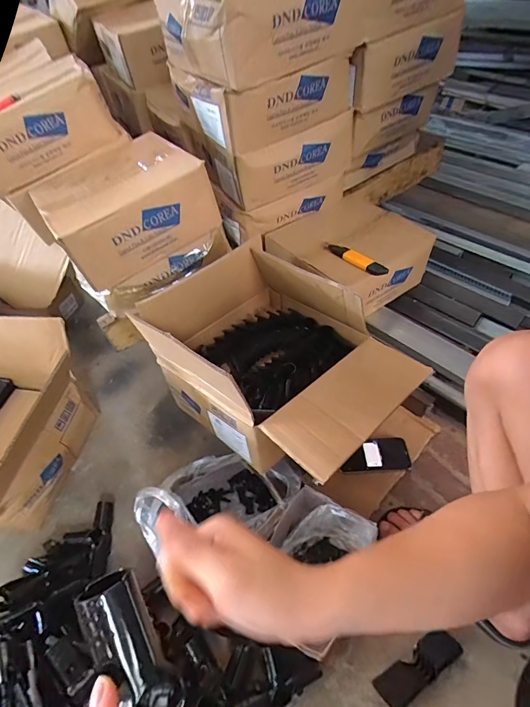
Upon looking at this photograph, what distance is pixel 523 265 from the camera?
1.018 meters

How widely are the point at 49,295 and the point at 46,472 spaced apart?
0.565 meters

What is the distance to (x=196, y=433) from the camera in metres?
0.904

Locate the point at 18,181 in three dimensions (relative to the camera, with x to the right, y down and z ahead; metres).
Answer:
(-0.574, -0.401, 0.899)

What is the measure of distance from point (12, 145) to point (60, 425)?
62.3cm

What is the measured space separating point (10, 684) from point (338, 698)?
1.481 ft

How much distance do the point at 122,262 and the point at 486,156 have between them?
1.541 metres

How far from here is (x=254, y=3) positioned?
64.9 centimetres

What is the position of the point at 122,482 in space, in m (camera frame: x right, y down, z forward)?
(-0.306, 0.277, 0.827)

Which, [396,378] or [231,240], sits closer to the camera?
[396,378]

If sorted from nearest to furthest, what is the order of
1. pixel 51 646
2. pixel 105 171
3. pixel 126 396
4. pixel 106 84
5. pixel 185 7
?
pixel 51 646, pixel 185 7, pixel 105 171, pixel 126 396, pixel 106 84

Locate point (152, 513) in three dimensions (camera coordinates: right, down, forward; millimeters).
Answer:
(-191, 270, 653)

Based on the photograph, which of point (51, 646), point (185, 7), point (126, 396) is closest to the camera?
point (51, 646)

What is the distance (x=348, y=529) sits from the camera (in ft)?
2.076

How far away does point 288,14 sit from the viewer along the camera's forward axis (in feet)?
2.341

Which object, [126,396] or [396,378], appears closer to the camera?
[396,378]

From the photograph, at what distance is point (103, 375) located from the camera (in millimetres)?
1035

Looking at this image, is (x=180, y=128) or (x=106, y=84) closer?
(x=180, y=128)

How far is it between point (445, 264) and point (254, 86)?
679 millimetres

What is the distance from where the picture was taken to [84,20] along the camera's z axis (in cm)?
128.1

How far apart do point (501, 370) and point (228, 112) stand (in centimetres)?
69.2

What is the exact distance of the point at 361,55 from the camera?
91.6 cm

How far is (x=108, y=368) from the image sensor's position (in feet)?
3.427
